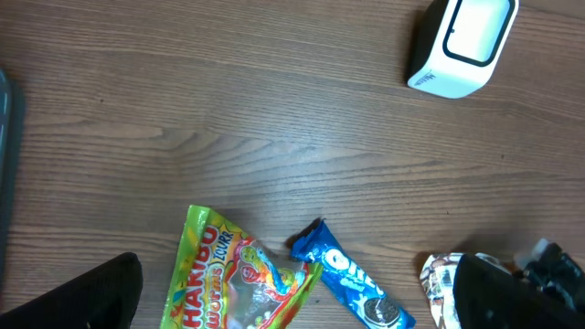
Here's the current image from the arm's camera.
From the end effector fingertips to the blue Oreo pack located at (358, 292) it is 0.29 m.
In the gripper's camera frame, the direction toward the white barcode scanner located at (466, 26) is up.
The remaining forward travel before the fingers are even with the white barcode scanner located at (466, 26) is 0.31 m.
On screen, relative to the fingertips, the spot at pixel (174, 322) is lower.
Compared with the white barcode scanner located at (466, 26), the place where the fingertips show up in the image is lower.
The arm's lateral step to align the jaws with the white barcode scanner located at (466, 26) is 0.20 m right.
